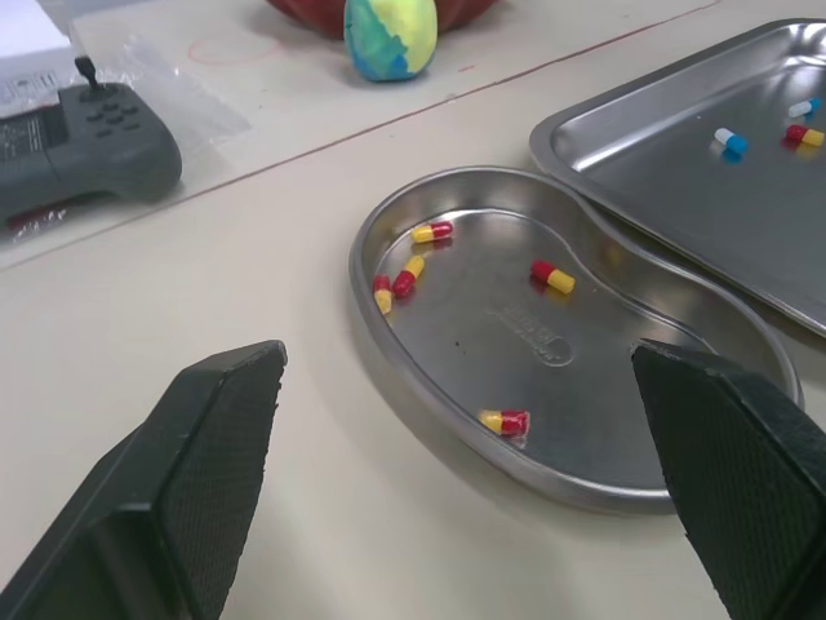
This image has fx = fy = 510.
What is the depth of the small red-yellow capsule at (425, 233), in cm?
25.5
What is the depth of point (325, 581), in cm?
13.7
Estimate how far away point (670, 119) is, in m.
0.316
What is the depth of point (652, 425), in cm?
9.2
